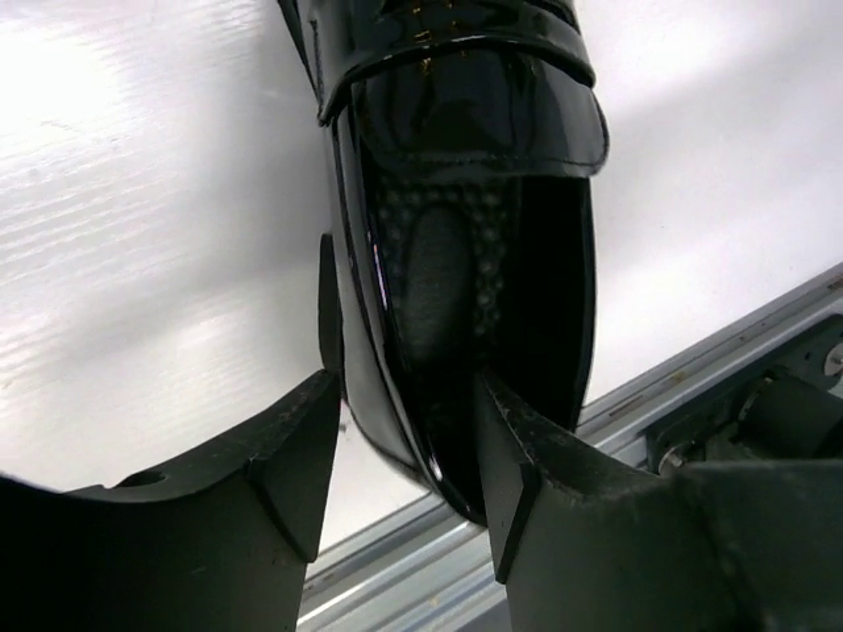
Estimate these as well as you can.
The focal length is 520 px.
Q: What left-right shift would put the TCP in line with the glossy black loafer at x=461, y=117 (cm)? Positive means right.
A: 1.4
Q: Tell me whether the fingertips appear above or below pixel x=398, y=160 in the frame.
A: below
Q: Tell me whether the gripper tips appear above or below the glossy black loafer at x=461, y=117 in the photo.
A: below
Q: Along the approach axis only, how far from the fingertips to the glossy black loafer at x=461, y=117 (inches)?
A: 1.0
